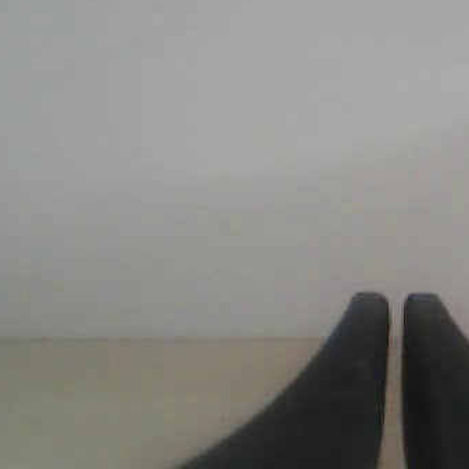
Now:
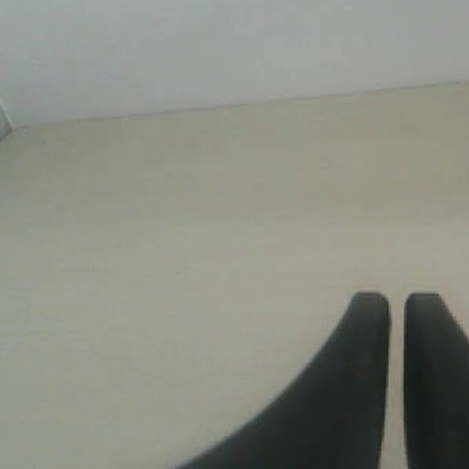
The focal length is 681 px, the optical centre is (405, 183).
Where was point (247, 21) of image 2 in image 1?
[185, 262]
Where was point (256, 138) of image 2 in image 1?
[170, 379]
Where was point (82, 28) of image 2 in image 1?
[17, 250]
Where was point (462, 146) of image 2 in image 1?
hidden
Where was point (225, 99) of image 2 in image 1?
[145, 333]
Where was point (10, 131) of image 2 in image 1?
out of view
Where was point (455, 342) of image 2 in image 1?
on the gripper
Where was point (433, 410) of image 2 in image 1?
on the gripper
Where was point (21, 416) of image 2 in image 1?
out of view
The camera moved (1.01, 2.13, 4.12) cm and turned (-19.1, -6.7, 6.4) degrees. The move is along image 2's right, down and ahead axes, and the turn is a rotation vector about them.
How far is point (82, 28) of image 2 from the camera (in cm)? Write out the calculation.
Same point in image 1: (17, 250)
Lens distortion: too large to triangulate
Depth ≈ 67.4 cm
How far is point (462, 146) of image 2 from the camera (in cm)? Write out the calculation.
Same point in image 1: hidden, so can't triangulate
Depth ≈ 56.4 cm
